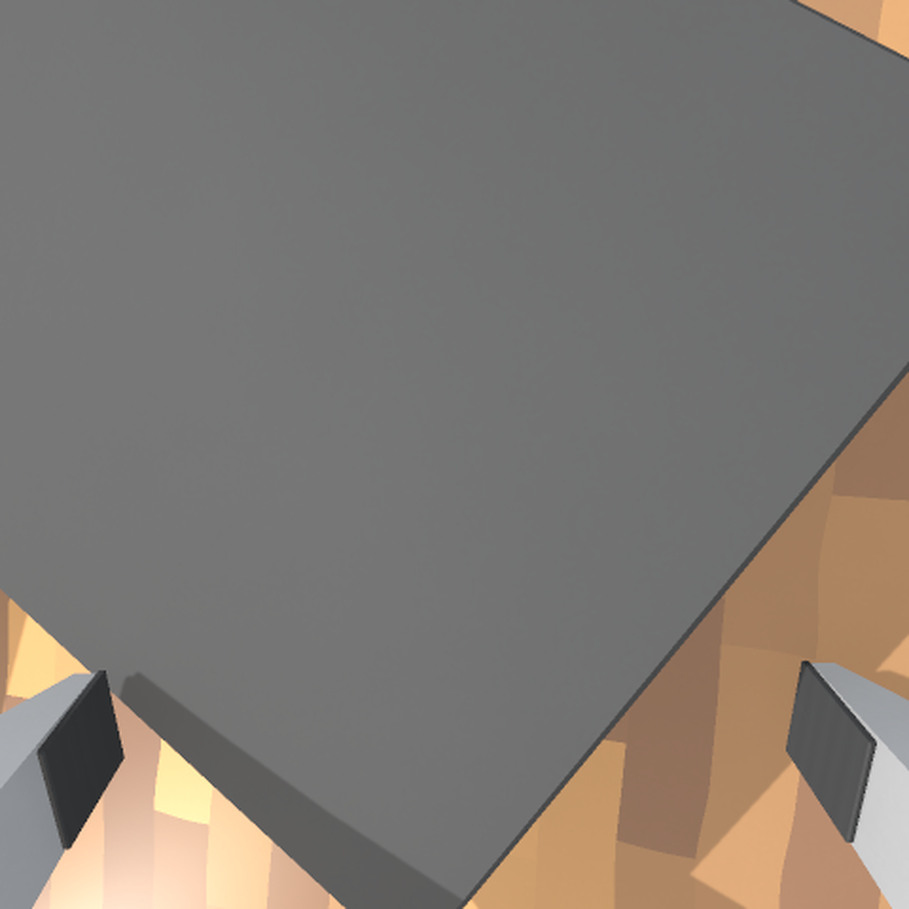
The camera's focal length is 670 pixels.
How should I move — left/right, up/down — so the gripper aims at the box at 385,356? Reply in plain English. The in-plane displacement between the gripper axis and the box at 385,356 amounts to 8mm to the left and 47mm up.
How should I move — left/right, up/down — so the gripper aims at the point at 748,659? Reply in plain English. The in-plane displacement between the gripper axis and the point at 748,659 amounts to 44mm to the right and 1mm up.
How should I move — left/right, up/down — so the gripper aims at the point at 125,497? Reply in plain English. The in-plane displacement between the gripper axis and the point at 125,497 amounts to 44mm to the left and 27mm up.
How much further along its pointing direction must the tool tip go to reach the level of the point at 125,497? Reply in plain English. The point at 125,497 lies ahead of the gripper tips, along the gripper axis, by 9mm.
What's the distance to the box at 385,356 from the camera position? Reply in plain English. The box at 385,356 has a depth from the camera of 79mm.
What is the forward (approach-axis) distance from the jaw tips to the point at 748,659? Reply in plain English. Along where the gripper points, the separation between its tips and the point at 748,659 is 10mm.
